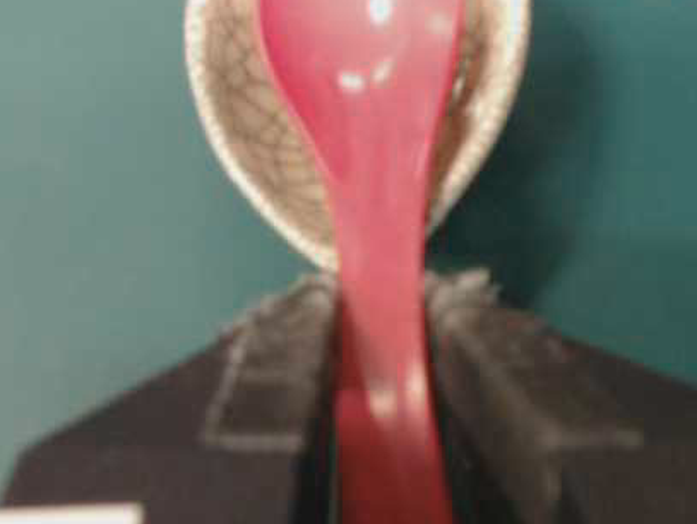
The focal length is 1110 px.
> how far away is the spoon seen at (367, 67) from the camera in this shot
18.4 centimeters, roughly.
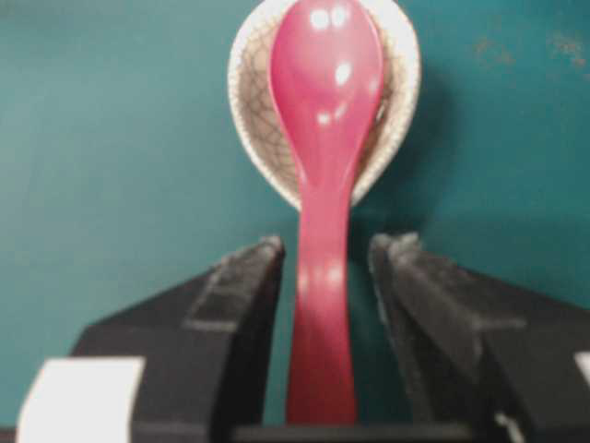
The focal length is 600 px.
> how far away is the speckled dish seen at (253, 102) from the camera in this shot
20.0 centimeters, roughly.
